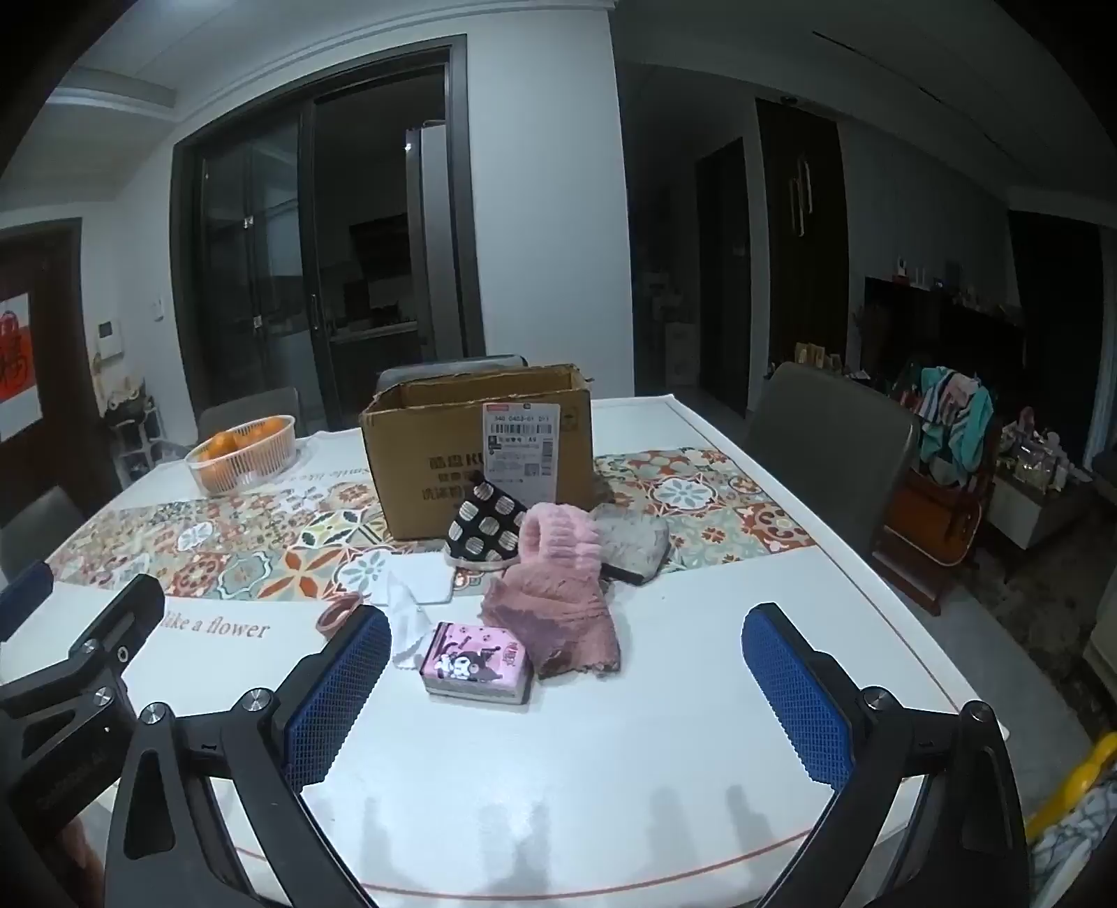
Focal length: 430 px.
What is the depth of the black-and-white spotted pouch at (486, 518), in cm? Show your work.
Actual span ≈ 8.4 cm
Endpoints: (478, 570), (492, 484)
Apparent span = √((492 − 478)² + (570 − 484)²) = 87 px
Distance from the camera = focal length × actual span ÷ apparent span = 430 × 8.4 ÷ 87 = 41.5 cm
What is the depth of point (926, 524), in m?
1.12
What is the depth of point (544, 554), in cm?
33.9
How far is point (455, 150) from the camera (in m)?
1.24
